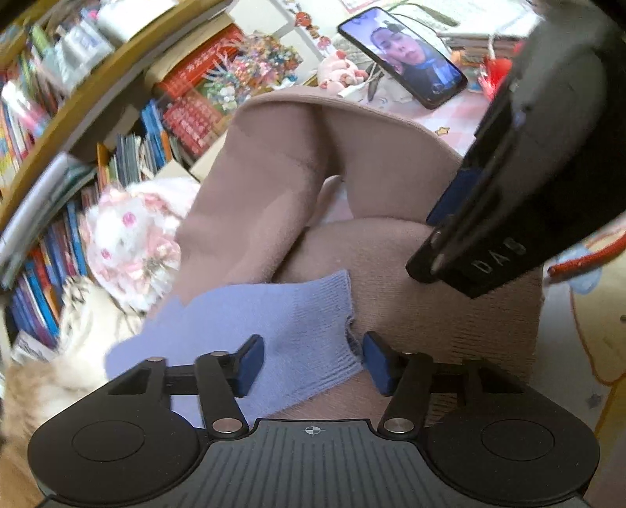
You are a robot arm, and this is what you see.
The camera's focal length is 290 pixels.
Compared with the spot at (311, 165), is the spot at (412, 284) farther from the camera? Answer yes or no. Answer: no
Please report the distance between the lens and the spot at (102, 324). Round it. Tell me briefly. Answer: Looks like 0.38 m.
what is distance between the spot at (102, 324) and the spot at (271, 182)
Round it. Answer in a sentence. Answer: They're about 0.38 m apart.
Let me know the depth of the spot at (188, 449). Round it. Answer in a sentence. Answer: Its depth is about 0.05 m.
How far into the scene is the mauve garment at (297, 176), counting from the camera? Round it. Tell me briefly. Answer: Roughly 0.23 m from the viewpoint.
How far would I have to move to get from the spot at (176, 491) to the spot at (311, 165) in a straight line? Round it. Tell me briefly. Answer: approx 0.23 m
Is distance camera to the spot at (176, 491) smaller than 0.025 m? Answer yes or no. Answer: no
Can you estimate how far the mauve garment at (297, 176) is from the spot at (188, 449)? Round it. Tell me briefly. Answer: 0.22 m or so.
